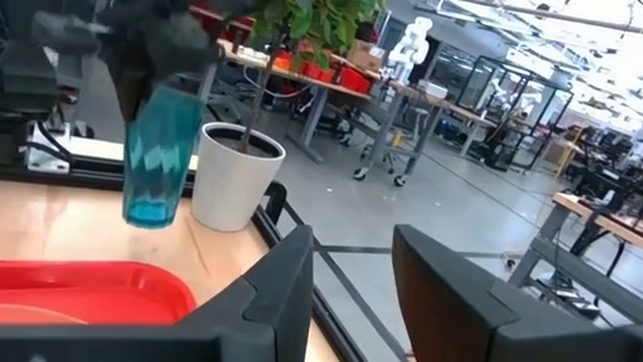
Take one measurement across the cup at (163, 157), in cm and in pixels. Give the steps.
Actual span ≈ 7.1 cm
Opposite edges: (125, 148), (189, 164)
Apparent span = √((189 − 125)² + (164 − 148)²) = 66 px
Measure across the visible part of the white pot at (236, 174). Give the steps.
Actual span ≈ 10.3 cm
Opposite edges: (197, 167), (264, 190)
Apparent span = √((264 − 197)² + (190 − 167)²) = 71 px
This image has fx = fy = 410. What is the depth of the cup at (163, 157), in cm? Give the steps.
Depth = focal length × actual span / apparent span = 410 × 7.1 / 66 = 44.1 cm
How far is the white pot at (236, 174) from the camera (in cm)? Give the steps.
Depth = focal length × actual span / apparent span = 410 × 10.3 / 71 = 59.5 cm
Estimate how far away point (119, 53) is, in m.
0.384
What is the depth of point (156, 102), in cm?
42.5
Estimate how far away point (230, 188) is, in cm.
58.7
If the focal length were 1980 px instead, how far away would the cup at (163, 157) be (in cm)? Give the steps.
Depth = focal length × actual span / apparent span = 1980 × 7.1 / 66 = 213.0 cm
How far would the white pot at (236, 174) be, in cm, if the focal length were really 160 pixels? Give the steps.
Depth = focal length × actual span / apparent span = 160 × 10.3 / 71 = 23.2 cm
